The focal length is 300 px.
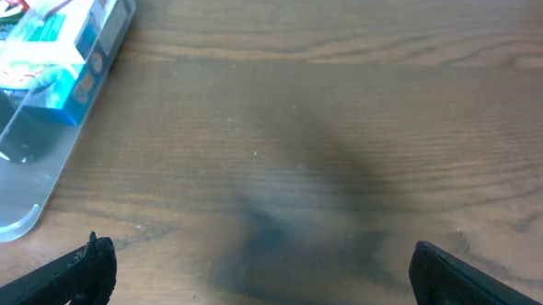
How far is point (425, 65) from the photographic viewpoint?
1.050 feet

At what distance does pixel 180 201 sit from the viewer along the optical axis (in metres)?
0.230

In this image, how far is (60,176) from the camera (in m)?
0.236

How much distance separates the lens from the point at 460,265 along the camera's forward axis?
0.256ft

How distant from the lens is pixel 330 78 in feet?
1.000

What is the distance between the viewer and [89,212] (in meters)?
0.222

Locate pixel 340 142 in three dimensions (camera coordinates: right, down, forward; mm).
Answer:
(61, -8, 264)

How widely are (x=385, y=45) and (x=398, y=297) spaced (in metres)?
0.258

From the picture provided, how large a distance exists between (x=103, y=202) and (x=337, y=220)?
0.180 m

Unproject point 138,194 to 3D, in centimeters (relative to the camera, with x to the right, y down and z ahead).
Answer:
(-10.5, 3.3, 23.1)

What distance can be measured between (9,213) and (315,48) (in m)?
0.314

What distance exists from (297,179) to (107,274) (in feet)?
0.562

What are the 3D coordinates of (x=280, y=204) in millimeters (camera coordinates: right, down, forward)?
(7, 40, 232)

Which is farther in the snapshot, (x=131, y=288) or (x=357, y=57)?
(x=357, y=57)

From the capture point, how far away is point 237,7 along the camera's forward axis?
0.364 meters

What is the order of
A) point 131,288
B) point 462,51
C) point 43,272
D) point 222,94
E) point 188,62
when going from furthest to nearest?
1. point 462,51
2. point 188,62
3. point 222,94
4. point 131,288
5. point 43,272

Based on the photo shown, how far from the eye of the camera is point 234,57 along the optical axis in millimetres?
317

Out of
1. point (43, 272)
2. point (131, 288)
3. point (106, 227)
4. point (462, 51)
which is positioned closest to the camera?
point (43, 272)

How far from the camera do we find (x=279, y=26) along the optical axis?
13.65 inches

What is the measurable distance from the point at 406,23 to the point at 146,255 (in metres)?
0.368

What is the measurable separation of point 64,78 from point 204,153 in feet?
0.457

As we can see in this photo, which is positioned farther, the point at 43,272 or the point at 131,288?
the point at 131,288

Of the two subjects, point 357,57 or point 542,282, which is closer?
point 542,282
